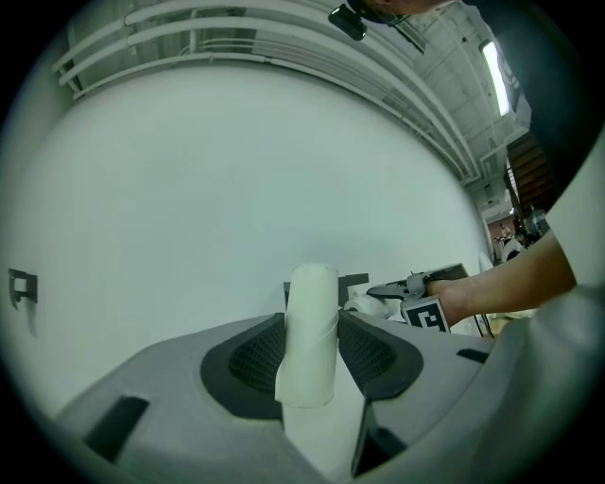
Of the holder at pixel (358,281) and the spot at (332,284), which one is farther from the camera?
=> the holder at pixel (358,281)
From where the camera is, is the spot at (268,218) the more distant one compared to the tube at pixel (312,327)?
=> yes
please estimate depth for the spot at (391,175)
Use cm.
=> 64.9 centimeters
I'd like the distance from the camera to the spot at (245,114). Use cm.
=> 41.8 centimeters
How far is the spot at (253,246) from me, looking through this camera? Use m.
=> 0.310 meters
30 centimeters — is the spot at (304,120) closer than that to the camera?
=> no
